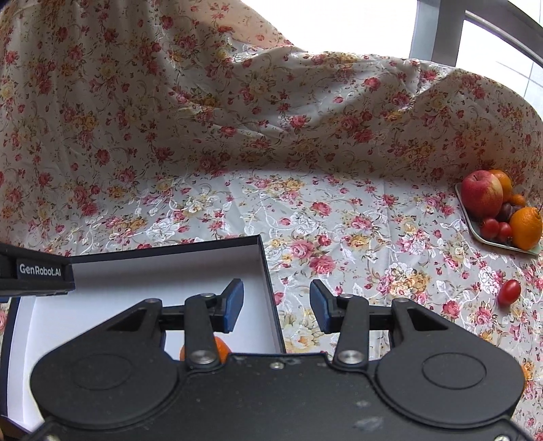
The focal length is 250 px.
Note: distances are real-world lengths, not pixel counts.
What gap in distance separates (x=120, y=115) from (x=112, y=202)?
5.61 inches

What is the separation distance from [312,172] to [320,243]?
0.14 meters

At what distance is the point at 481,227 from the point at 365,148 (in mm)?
225

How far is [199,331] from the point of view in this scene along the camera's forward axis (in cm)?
6.8

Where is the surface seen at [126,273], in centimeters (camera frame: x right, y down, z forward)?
(-16.9, 5.7, 24.2)

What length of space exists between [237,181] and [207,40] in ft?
0.79

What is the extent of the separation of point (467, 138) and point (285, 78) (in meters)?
0.32

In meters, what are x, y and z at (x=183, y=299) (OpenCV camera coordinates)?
(-0.095, 0.076, 0.233)

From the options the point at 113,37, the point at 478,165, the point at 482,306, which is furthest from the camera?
the point at 478,165

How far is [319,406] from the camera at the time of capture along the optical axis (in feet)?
0.14

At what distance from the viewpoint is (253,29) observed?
0.33 meters

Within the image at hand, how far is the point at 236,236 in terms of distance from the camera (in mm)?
299

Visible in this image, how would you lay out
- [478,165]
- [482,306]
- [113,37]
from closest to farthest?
[482,306] < [113,37] < [478,165]

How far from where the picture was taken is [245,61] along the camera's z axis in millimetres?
317

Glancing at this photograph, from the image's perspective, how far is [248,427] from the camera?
0.04 meters

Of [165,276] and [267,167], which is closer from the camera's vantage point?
[165,276]

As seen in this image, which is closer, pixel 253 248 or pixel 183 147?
pixel 253 248

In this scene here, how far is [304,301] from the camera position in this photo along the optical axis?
0.24 meters

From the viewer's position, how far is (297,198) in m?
0.34

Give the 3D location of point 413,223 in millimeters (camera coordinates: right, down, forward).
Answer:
(185, 1, 314)

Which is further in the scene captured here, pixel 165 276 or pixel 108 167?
pixel 108 167

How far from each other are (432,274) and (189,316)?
280 mm

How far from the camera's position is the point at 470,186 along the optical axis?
0.984ft
